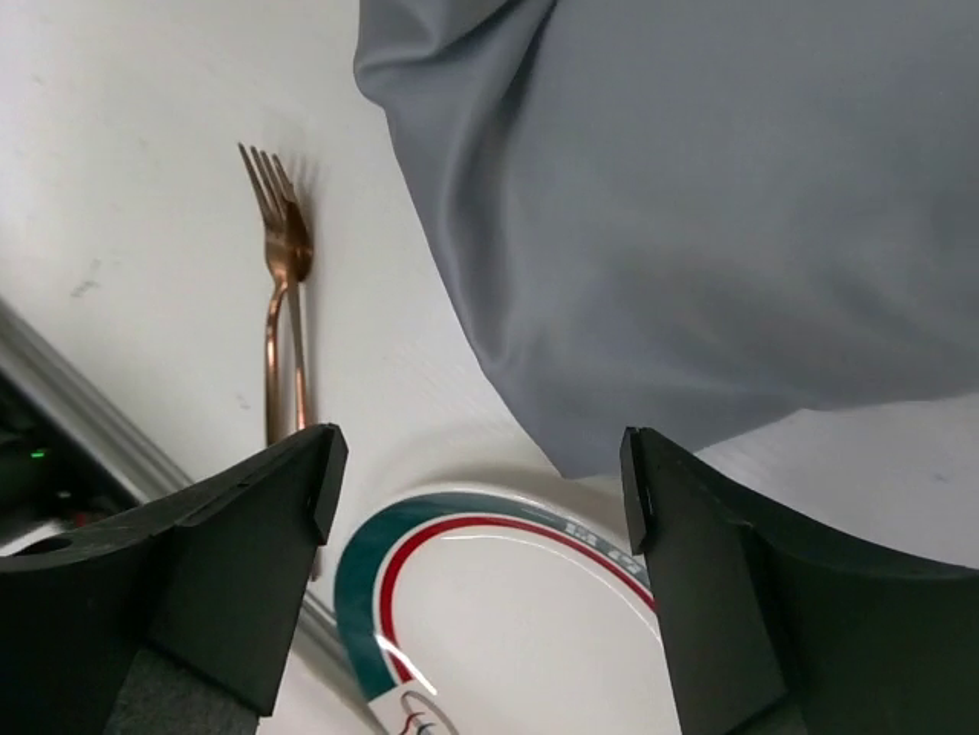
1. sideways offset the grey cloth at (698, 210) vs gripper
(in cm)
Right: 6.4 centimetres
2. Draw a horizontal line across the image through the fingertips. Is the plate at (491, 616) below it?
Yes
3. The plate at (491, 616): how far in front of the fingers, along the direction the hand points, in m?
0.007 metres
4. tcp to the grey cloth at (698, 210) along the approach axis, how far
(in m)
0.069 metres
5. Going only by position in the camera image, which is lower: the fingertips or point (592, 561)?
Point (592, 561)
